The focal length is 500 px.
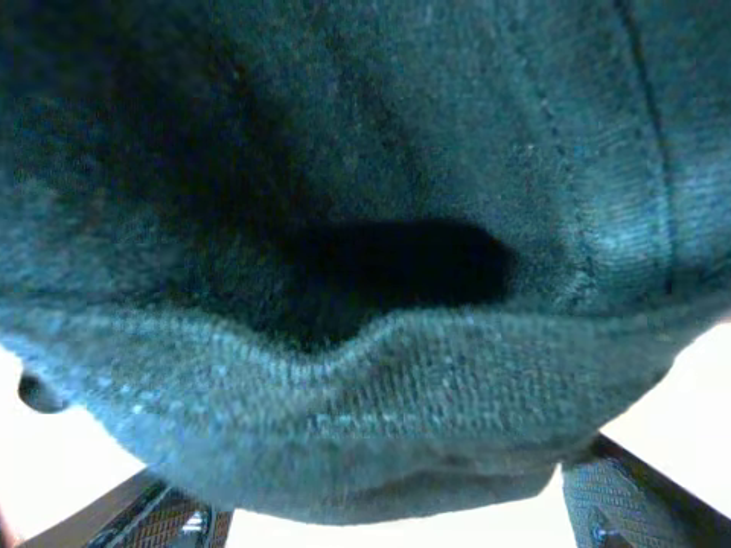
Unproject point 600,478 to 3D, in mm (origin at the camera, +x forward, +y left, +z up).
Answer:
(76, -38, -33)

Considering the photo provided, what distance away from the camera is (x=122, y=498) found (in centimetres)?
6.7

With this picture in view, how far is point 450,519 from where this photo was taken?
9.90 inches

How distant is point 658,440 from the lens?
21.4cm

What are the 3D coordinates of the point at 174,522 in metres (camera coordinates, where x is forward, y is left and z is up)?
(0.075, 0.028, -0.037)

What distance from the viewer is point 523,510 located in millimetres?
235

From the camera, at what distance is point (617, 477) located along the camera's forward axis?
0.070 metres

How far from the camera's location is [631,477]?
68mm

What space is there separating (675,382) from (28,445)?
546 mm

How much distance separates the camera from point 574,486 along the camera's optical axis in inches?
3.40

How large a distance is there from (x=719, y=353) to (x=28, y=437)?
1.871 feet

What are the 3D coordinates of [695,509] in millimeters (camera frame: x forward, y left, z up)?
(59, -41, -30)

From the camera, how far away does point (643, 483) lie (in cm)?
6.6

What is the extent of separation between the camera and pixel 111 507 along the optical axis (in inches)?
2.54
